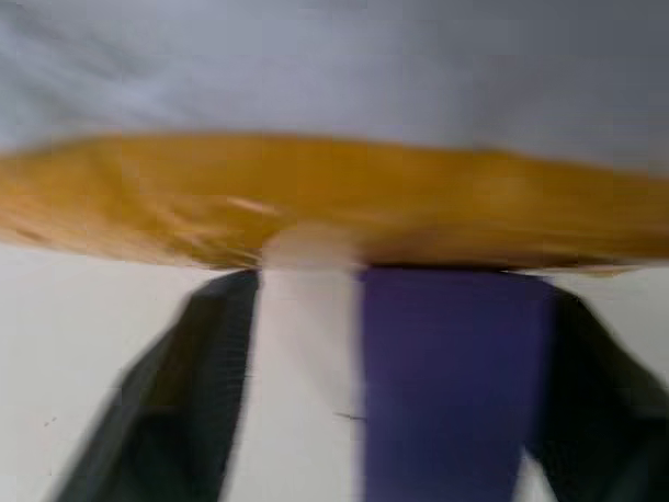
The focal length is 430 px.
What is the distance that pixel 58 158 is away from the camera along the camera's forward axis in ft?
0.218

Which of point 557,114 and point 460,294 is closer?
point 557,114

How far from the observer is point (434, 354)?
69 millimetres

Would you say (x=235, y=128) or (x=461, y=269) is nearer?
(x=235, y=128)

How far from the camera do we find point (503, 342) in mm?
68

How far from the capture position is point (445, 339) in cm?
6.9

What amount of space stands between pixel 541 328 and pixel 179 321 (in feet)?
0.199

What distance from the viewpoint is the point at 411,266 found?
0.082 meters

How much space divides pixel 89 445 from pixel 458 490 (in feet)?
0.191

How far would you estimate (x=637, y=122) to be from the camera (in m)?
0.049

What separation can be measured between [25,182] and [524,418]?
94 mm

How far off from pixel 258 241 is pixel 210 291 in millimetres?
17

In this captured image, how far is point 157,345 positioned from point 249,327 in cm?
2.1

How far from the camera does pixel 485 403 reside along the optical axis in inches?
2.70

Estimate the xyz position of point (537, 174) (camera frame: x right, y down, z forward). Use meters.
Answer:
(0.026, -0.010, 0.054)

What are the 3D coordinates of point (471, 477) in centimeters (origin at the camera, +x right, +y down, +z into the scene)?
(2.2, 3.7, 7.0)

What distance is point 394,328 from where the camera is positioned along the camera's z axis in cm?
7.0

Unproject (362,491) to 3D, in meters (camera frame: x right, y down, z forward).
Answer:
(0.005, 0.042, 0.074)

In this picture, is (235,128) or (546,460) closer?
(235,128)

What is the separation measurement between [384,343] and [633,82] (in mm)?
48

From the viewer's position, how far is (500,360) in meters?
0.068
